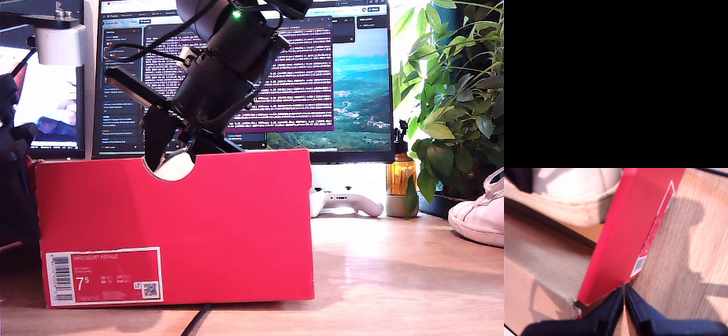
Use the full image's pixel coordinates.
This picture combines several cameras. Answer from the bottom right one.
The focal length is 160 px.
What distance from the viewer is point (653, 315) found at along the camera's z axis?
82mm

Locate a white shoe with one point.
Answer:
(574,182)

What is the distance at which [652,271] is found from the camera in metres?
0.183

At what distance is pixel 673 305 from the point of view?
0.175m

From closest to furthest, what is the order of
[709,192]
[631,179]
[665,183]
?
[631,179] < [665,183] < [709,192]

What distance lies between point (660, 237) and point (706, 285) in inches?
2.68

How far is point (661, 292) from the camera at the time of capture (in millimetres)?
180

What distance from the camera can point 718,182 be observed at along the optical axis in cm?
15.6

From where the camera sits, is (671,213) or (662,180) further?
(671,213)

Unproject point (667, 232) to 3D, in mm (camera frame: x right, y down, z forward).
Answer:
(52, -26, 175)

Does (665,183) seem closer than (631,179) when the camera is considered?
No

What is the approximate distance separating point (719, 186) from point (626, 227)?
12.6 centimetres

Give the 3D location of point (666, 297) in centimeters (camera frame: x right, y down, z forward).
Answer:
(5.2, 4.8, 17.8)

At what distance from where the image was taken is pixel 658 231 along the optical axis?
0.179m

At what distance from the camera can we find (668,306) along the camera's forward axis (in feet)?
0.582

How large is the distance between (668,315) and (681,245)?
0.079 meters

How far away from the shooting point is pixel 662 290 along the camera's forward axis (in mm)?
179

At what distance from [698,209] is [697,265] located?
0.190 ft
